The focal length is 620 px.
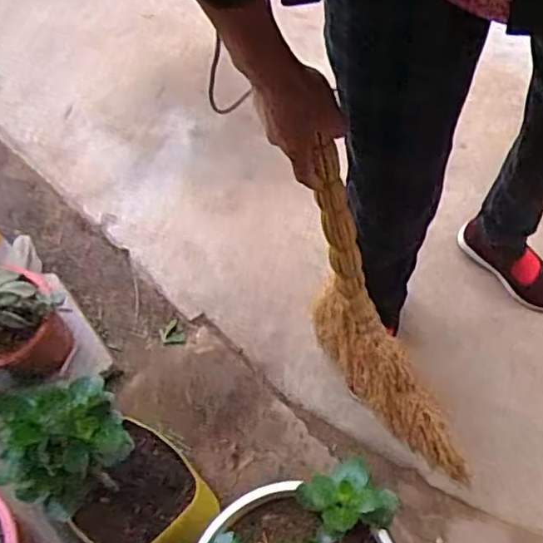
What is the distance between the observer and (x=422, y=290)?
3.851 ft

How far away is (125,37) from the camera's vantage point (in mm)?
1528

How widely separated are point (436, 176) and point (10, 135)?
108.0 cm

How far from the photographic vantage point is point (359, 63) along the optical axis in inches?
22.74

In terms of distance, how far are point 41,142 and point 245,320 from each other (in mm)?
622

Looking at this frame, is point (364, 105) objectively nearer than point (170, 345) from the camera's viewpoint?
Yes

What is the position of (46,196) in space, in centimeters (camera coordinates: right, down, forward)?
(-46.5, -15.3, 142.3)

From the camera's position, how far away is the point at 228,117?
139.2cm

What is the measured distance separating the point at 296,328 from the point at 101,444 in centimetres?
52.9

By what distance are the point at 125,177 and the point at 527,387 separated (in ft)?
3.019

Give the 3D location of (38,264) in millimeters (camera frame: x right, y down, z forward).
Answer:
(-425, -7, 1243)

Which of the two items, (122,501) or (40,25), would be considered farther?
(40,25)

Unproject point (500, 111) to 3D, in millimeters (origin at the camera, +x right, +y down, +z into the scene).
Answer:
(502, -350, 1320)

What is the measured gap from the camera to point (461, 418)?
1.063 m

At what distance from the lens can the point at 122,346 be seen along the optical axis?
1206 mm

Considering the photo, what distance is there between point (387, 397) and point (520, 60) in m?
0.852

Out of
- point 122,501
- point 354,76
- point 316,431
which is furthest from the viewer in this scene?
point 316,431

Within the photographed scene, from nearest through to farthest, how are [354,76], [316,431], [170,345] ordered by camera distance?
[354,76] < [316,431] < [170,345]

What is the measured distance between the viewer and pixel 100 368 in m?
1.167

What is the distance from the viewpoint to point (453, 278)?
1.187m

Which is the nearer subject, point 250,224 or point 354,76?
point 354,76

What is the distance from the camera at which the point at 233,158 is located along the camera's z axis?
4.495 ft

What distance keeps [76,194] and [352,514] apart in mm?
930
